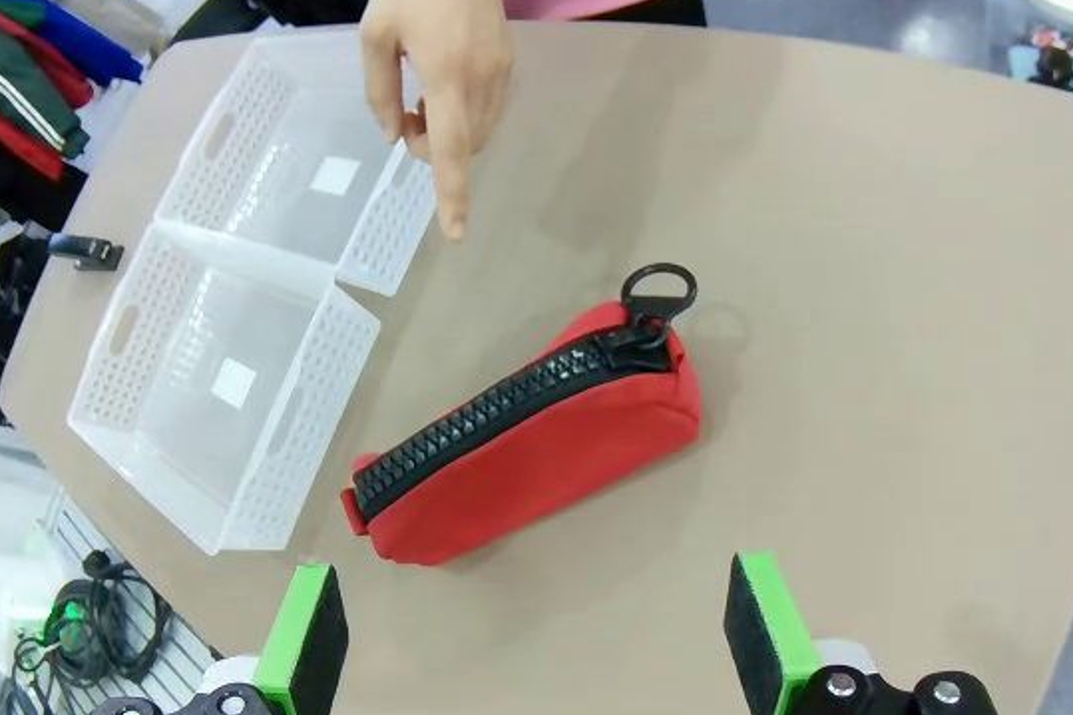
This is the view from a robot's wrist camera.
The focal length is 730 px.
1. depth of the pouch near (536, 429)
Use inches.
About 14.2 in
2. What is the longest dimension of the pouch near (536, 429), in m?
About 0.204 m
